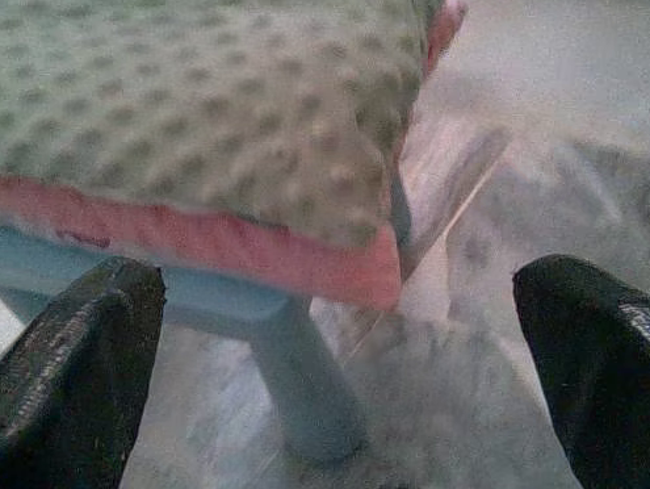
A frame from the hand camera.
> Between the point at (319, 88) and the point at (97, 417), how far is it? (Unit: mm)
approx 170 mm
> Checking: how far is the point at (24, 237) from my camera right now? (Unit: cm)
The point at (24, 237) sits about 34.4 cm away.
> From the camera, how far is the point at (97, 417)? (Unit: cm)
Somewhere near 7.1 cm.
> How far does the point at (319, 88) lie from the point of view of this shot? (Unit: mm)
Maybe 214 mm.
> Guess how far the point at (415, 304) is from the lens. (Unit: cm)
62.0 cm, roughly.
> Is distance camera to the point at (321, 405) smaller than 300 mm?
Nope
